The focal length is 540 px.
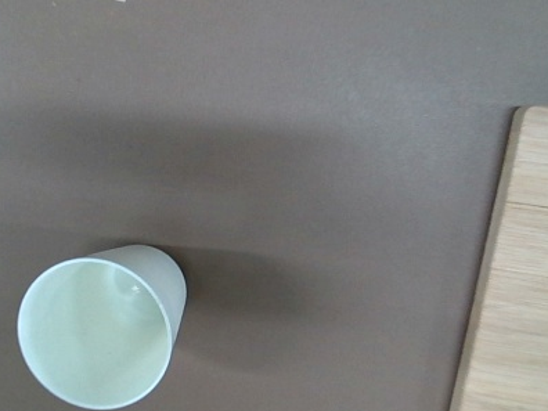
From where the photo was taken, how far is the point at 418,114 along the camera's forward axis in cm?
30.5

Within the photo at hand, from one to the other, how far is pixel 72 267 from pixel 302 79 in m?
0.161

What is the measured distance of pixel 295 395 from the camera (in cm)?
33.0

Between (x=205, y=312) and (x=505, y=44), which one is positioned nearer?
(x=505, y=44)

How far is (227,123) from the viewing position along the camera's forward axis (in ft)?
1.021

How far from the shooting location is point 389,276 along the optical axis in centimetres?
31.8

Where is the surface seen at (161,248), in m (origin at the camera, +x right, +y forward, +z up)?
(-0.069, 0.323, -0.026)

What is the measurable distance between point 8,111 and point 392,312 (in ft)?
0.849

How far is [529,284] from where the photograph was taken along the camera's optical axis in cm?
30.0

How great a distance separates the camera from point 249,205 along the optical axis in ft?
1.039

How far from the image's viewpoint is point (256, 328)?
0.326 m

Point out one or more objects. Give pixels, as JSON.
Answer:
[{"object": "cup", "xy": [104, 325]}]

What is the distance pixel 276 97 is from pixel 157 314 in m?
0.150

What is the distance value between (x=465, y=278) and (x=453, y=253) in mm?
17

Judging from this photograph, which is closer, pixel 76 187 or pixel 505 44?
pixel 505 44

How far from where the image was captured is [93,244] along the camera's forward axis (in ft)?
1.065

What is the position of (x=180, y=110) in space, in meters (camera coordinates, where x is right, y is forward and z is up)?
(-0.054, 0.312, 0.055)
